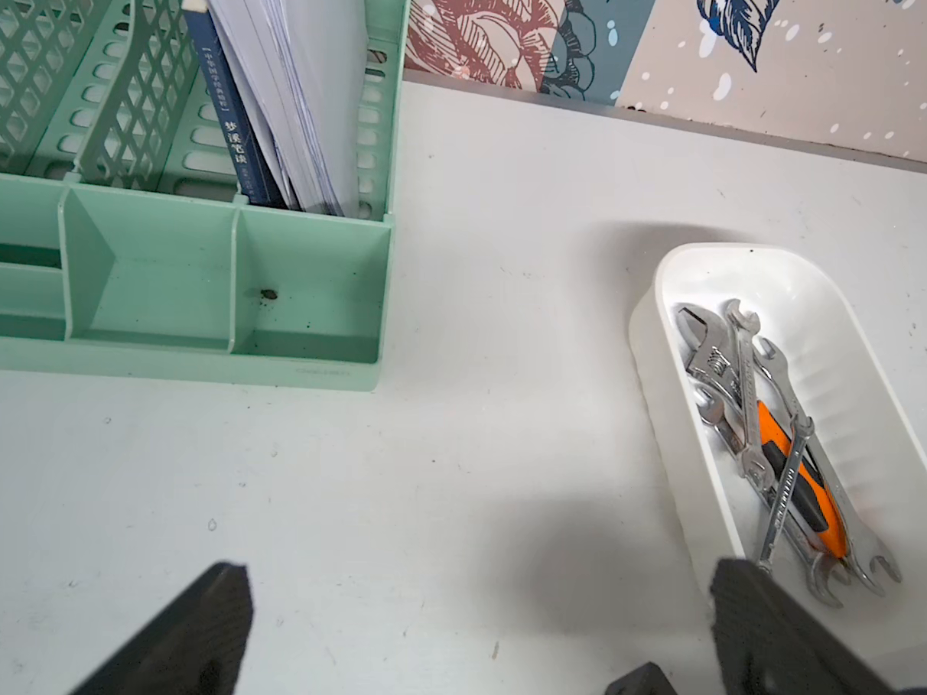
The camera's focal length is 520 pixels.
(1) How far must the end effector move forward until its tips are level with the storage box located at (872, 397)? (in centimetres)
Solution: 22.9 cm
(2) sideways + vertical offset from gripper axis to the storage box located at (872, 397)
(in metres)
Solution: 0.275 m right, then 0.140 m down
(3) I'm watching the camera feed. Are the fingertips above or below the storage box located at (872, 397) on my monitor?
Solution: below
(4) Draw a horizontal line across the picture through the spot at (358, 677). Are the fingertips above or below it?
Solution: above
